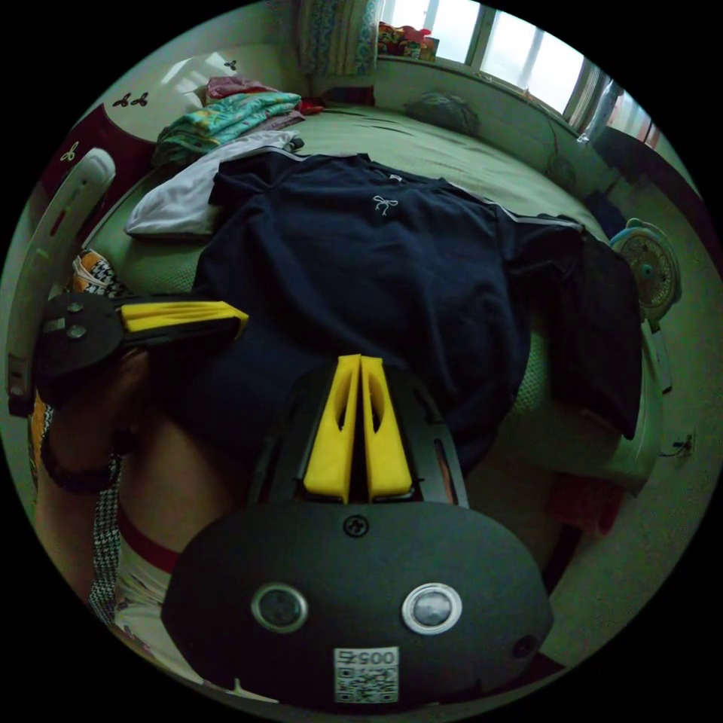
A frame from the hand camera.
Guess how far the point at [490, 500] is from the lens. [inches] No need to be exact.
8 in
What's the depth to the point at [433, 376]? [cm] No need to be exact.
21 cm
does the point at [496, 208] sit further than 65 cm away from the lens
Nope
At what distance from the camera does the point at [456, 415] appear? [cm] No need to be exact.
20 cm
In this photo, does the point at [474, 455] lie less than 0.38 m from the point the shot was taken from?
Yep
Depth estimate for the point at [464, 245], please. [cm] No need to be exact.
26 cm
